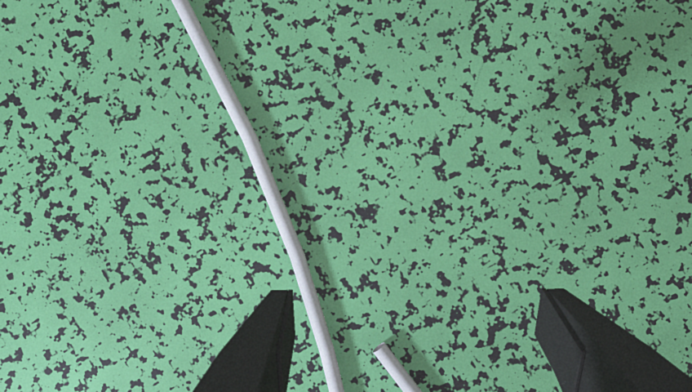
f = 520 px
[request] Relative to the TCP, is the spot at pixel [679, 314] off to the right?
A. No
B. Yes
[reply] B
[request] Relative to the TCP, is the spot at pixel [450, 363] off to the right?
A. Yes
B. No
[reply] A
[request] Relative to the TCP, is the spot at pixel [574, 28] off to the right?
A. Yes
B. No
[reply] A
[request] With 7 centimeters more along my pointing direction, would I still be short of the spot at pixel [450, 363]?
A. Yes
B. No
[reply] B
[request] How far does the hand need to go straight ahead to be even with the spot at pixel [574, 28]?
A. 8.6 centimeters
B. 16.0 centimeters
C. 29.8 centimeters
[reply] A
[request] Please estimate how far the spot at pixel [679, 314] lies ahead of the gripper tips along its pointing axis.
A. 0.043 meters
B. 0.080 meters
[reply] A
